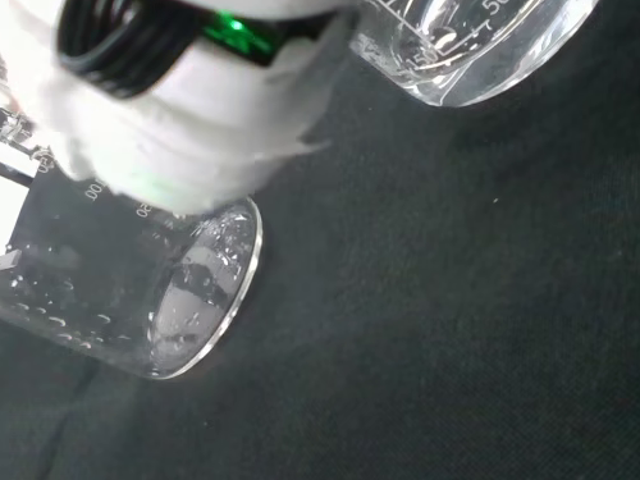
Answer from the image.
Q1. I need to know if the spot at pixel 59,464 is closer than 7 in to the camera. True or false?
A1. False

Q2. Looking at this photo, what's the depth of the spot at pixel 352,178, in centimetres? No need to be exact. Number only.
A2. 21

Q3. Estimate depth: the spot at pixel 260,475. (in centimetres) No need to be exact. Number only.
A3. 18

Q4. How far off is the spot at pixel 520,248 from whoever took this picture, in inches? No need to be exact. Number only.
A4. 6

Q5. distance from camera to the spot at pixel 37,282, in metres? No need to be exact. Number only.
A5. 0.20

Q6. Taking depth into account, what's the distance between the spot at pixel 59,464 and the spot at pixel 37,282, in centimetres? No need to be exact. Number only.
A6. 9

